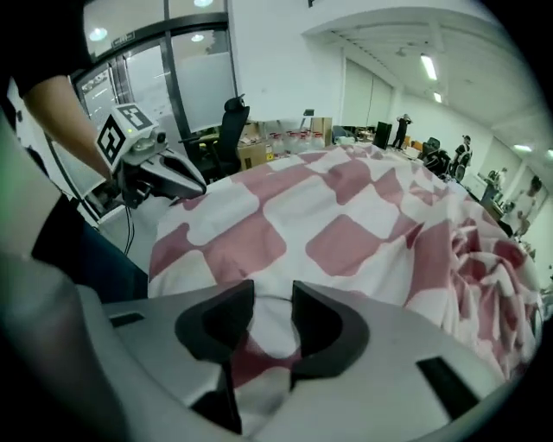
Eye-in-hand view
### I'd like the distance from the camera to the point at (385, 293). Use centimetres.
The depth of the point at (385, 293) is 9.5 centimetres.

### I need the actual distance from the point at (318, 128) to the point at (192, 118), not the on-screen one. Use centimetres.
Measured in 3D, the distance from the point at (318, 128) to the point at (192, 118) is 218.3 centimetres.

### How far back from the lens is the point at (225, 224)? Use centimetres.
The z-distance from the camera to the point at (225, 224) is 17.2 centimetres.

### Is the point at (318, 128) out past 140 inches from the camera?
Nope

